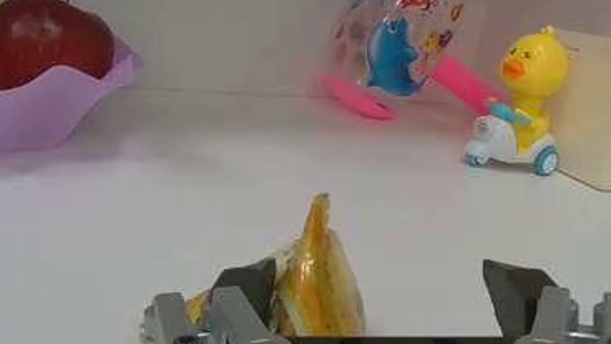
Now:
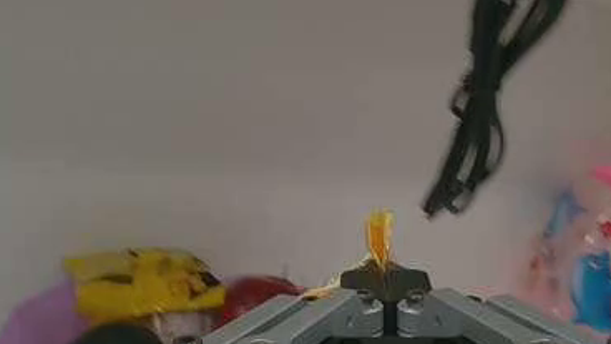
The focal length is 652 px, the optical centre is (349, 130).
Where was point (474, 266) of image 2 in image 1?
[283, 34]
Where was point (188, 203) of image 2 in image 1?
out of view
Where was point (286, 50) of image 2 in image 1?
out of view
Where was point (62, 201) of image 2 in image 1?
out of view
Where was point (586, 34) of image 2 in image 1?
out of view
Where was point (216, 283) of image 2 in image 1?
out of view
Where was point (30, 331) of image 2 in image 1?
out of view
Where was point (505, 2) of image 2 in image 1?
out of view
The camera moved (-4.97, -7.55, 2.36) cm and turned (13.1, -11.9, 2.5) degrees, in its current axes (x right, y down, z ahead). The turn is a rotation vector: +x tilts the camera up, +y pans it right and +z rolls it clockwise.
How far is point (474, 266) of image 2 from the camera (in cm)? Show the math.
Same point in image 1: (283, 34)
Lens distortion: small
Without the rotation = (283, 34) rotated by (-13.1, 11.9, -2.5) degrees = (419, 184)
Disparity in y = 184 − 266 = -82 px
Pixels from centre = 184 − 130 = 54 px
Depth = (focal length × move down − pixels from centre × move ahead) / disparity = (652 × (-7.55) − 54 × 2.36) / (-82) = (-4922.6 − 127.44) / (-82) = -5050.04 / (-82) = 61.6 cm
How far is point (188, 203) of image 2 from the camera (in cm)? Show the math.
Same point in image 1: out of view, so can't triangulate
Depth by eye ≈ 50.4 cm
